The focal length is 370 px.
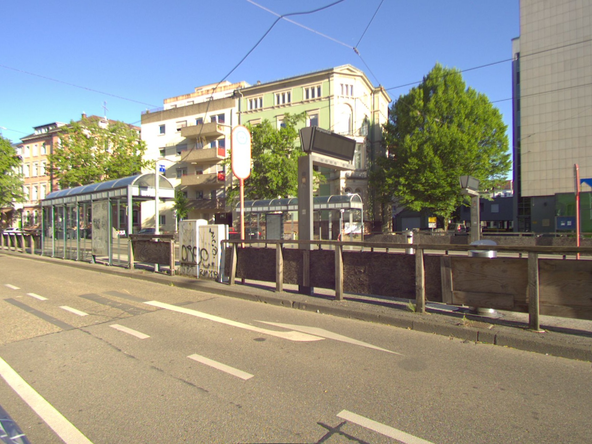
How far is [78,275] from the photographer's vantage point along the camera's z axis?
35.9 ft

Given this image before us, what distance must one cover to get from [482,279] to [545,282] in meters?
0.71

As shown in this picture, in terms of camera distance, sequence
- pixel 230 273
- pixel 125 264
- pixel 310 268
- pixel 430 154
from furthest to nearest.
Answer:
pixel 430 154 → pixel 125 264 → pixel 230 273 → pixel 310 268

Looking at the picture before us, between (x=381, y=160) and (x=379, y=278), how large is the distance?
95.4 ft

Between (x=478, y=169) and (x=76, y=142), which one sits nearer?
(x=478, y=169)

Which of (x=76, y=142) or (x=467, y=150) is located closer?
(x=467, y=150)

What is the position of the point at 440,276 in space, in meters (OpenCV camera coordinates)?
(2.12, 0.77, 5.50)

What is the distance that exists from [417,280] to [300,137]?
3.43 meters

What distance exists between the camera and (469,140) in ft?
95.2

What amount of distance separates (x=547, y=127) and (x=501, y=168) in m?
5.28

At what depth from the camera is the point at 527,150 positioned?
34431mm

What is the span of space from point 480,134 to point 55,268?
95.5 ft

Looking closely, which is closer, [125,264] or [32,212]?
[125,264]

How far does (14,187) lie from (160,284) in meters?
58.0

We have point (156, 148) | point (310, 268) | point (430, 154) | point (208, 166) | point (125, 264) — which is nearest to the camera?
point (310, 268)

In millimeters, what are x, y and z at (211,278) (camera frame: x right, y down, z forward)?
(-2035, 1306, 8768)

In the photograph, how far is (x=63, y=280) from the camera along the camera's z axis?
9.99 meters

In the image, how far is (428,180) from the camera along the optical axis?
29.1 metres

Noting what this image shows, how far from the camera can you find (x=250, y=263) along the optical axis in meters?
8.02

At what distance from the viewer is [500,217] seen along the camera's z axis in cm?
6533

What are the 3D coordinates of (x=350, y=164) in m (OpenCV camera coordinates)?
(1.20, -1.24, 8.23)

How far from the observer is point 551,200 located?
110ft

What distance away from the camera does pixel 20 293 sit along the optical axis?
26.7ft
